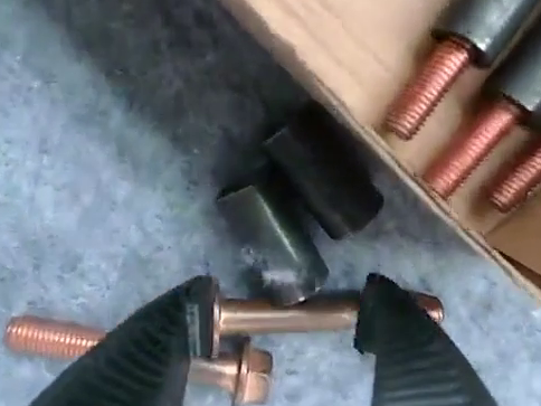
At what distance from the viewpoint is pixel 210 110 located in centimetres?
14.6

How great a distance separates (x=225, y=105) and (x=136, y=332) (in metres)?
0.07

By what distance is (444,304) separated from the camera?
16.4cm

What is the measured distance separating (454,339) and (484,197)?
0.05 meters

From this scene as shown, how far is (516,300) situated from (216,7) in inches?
5.11

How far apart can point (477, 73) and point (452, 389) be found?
0.303 ft

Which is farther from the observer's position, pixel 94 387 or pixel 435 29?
pixel 435 29

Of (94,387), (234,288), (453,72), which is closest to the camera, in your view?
(94,387)

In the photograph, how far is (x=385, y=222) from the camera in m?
0.16

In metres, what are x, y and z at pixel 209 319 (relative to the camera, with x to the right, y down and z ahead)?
(-0.014, 0.027, 0.117)

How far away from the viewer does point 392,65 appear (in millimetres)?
142

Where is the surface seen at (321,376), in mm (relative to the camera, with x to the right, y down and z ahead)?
(16, 55, 164)

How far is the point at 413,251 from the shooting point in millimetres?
159

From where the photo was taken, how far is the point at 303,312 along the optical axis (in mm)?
149

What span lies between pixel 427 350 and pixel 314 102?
73 millimetres

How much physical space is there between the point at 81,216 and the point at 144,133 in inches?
1.20

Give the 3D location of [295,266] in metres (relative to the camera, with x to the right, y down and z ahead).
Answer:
(0.007, 0.018, 0.141)

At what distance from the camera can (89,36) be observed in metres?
0.14

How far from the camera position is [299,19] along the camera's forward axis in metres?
0.14

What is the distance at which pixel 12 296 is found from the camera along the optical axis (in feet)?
0.49

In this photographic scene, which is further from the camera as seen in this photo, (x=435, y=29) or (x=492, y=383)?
(x=492, y=383)

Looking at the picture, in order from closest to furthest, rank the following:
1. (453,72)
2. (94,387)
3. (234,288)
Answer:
(94,387)
(453,72)
(234,288)

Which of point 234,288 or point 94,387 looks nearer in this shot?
point 94,387
